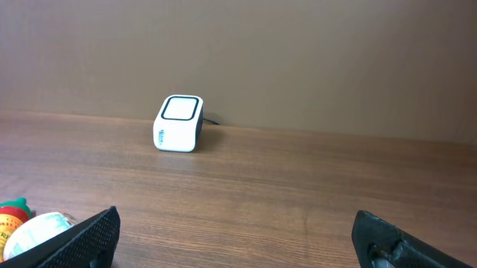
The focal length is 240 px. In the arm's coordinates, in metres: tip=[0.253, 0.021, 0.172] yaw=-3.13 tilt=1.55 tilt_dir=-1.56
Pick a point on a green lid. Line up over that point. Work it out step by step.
Green lid: pixel (19, 203)
Where the gripper would land: below the image
Gap right in the image: about -0.273 m
Gap up in the image: about 0.166 m
Image right, in the arm's axes = (cos(yaw), sin(yaw)) = (cos(-3.13), sin(-3.13)) = (-1.000, -0.012)
Image up, in the arm's axes = (-sin(yaw), cos(yaw)) = (0.012, -1.000)
Move = gap right * image right + gap up * image up = -0.273 * (-1.000, -0.012) + 0.166 * (0.012, -1.000) = (0.275, -0.163) m
New position = tip + move = (0.253, 0.021) + (0.275, -0.163) = (0.528, -0.142) m
Distance to move = sqrt(0.275^2 + (-0.163)^2) = 0.320 m
Lined up already (within 0.02 m)? 0.320 >= 0.02, so no
